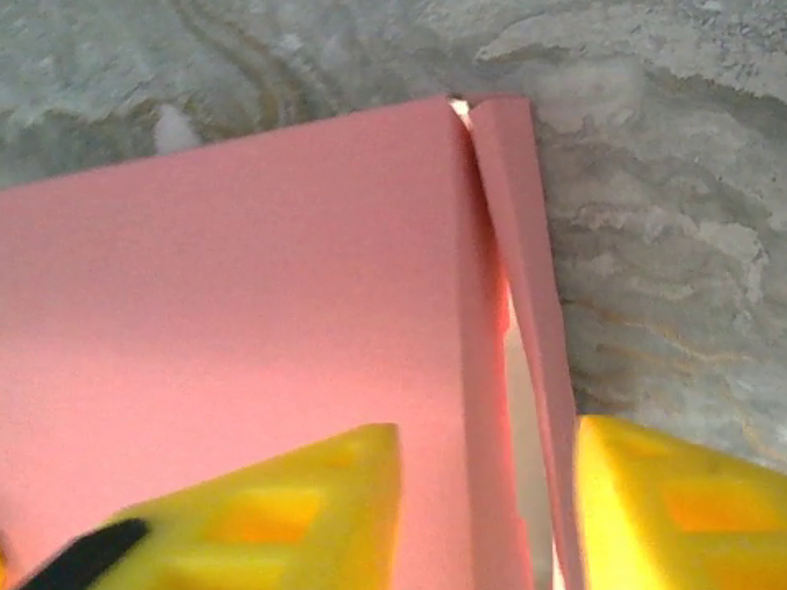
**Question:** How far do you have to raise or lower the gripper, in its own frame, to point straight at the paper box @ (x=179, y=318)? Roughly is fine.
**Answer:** 22 millimeters down

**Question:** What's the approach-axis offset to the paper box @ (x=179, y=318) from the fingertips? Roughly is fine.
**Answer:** approx. 65 millimeters

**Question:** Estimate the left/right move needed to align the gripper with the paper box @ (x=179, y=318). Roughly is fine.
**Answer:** 77 millimeters left

